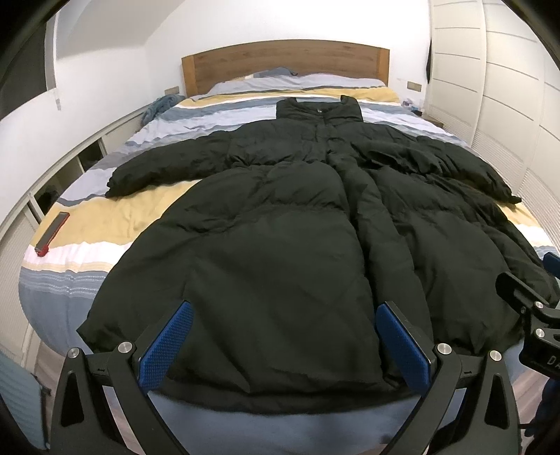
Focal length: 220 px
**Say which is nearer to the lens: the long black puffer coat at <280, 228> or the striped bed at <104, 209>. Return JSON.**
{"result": "long black puffer coat"}

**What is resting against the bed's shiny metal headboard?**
The headboard isn't metal; it looks like brown wood.

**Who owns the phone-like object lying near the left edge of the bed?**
I can't tell from the photo who owns it.

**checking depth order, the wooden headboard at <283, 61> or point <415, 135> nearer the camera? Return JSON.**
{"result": "point <415, 135>"}

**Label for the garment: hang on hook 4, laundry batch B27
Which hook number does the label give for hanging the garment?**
Hook 4

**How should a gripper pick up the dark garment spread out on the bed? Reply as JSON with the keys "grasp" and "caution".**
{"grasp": "pinch a fold of the fabric near the collar and lift slowly", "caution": "avoid dragging or snagging the loose fabric"}

